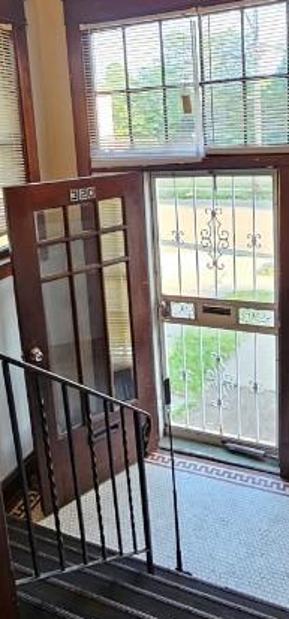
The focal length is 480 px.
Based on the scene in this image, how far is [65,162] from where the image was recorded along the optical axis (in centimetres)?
318

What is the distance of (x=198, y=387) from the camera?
3.57m

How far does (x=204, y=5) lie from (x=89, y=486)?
116 inches

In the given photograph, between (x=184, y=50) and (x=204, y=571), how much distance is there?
9.27 feet

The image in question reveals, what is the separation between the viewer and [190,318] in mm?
3379

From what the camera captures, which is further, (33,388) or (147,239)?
(147,239)

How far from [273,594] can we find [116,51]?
120 inches

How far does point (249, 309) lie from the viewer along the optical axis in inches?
124

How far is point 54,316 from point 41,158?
43.5 inches

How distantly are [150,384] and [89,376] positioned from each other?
0.47 metres

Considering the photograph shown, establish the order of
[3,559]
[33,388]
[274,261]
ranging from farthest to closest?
[274,261], [33,388], [3,559]

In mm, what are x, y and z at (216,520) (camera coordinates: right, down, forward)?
(420, 1167, 3029)

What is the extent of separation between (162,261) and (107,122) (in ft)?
3.32

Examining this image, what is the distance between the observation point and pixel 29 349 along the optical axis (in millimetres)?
2669

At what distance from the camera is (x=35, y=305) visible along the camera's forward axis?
104 inches

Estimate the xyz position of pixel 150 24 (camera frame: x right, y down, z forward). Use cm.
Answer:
(3, -171, 263)

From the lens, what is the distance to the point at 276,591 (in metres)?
2.62

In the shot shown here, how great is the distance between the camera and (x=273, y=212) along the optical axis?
281 centimetres

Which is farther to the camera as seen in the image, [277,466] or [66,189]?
[277,466]

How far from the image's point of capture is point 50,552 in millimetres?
2573

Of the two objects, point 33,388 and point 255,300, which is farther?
point 255,300

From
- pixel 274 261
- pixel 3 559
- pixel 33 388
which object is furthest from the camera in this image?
pixel 274 261

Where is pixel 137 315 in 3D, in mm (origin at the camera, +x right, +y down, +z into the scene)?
(-45, 13, 3141)
